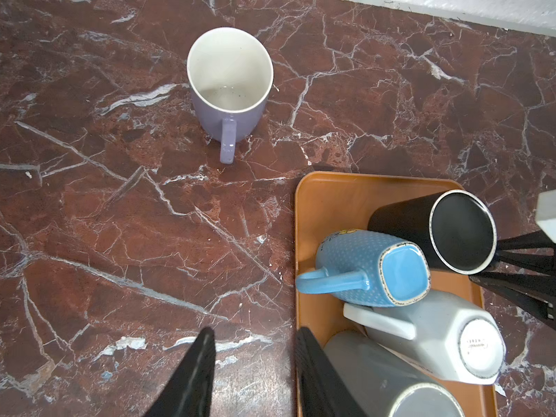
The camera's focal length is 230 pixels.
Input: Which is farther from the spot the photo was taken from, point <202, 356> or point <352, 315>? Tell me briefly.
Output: Measured from the camera, the farther of point <202, 356> and point <352, 315> is point <352, 315>.
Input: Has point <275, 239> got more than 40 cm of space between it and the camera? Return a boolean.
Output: false
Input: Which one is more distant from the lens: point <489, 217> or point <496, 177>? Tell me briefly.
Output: Of point <489, 217> and point <496, 177>, the camera is farther from point <496, 177>.
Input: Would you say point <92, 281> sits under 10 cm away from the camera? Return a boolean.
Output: false
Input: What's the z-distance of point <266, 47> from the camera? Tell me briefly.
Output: Point <266, 47> has a depth from the camera of 34.4 cm.
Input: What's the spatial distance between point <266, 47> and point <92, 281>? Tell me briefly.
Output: Going straight from point <266, 47> to point <92, 281> covers 37.0 cm.
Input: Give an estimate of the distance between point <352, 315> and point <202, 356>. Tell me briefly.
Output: As the crow flies, point <352, 315> to point <202, 356> is 23.7 cm.
